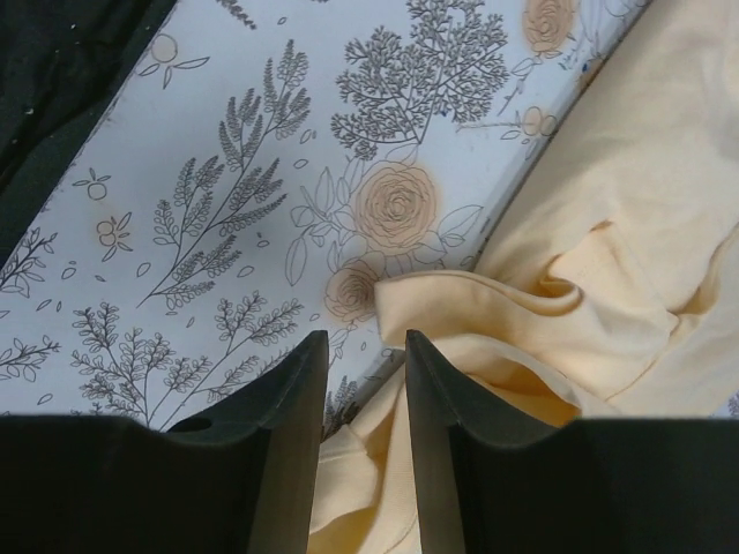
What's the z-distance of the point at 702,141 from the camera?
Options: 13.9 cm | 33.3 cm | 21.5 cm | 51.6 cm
21.5 cm
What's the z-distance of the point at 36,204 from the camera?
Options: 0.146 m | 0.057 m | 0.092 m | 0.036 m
0.146 m
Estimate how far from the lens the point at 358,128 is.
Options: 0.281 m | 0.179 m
0.179 m
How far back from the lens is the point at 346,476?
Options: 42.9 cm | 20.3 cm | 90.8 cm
20.3 cm
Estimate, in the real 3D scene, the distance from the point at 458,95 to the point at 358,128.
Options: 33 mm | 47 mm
47 mm
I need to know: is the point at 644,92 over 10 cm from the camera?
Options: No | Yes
Yes
